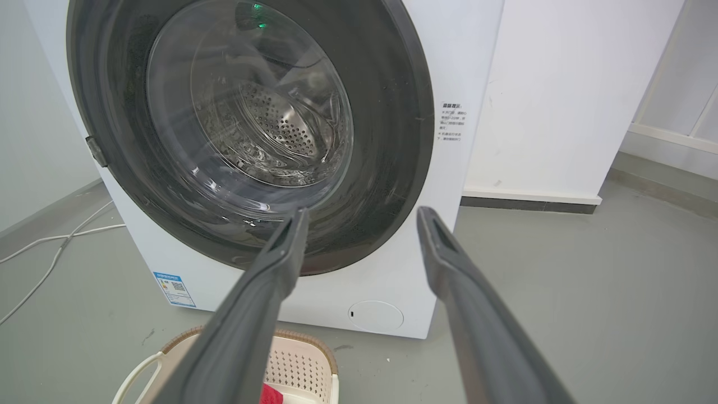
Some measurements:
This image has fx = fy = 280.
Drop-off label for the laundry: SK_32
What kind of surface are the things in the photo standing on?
A smooth grey floor
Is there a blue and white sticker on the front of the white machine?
Yes, there is a blue and white sticker low on its front.
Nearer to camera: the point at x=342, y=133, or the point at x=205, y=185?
the point at x=342, y=133
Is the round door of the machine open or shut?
The round door is shut.
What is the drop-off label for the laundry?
The drop-off label for the laundry is SK_32.
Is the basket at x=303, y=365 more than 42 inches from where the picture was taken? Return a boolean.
false
